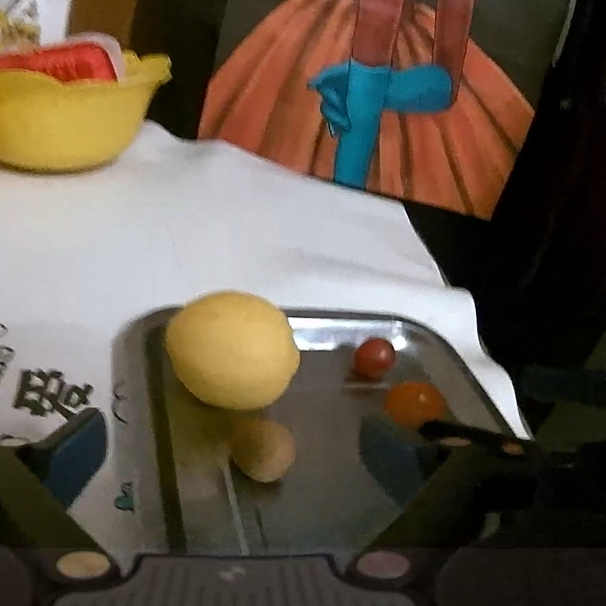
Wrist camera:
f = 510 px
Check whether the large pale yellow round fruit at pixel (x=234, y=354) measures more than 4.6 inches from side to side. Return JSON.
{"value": false}
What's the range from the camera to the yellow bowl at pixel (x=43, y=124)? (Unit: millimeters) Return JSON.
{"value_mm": 387}
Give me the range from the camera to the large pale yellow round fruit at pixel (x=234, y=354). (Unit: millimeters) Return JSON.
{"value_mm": 228}
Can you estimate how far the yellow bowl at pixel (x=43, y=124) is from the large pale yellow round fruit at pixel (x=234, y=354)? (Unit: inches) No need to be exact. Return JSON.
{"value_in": 11}
